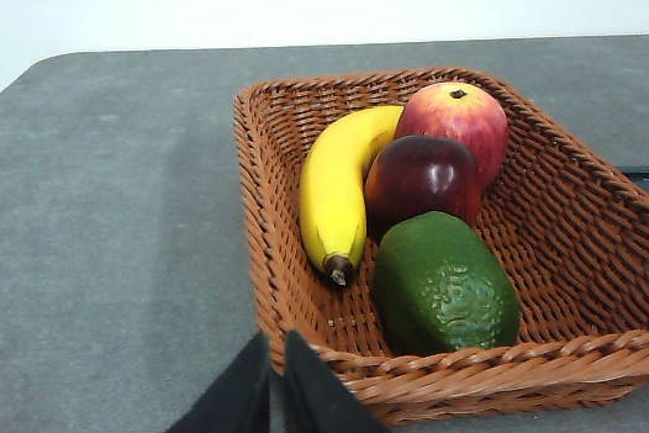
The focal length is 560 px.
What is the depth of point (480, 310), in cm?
22.2
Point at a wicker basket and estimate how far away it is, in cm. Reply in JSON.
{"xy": [573, 232], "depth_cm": 30.0}
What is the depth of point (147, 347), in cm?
28.7
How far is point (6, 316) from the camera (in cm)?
31.0
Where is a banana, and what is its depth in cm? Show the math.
Position in the image: (337, 163)
Edges: (301, 176), (363, 193)
Size in pixels = sqrt((363 - 301)^2 + (193 - 176)^2) = 64 px
Actual size: about 3.9 cm
Distance from the camera = focal length * actual size / size in pixels = 560 * 3.9 / 64 = 34.1 cm
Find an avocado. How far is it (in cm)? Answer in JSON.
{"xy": [444, 296], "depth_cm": 22.7}
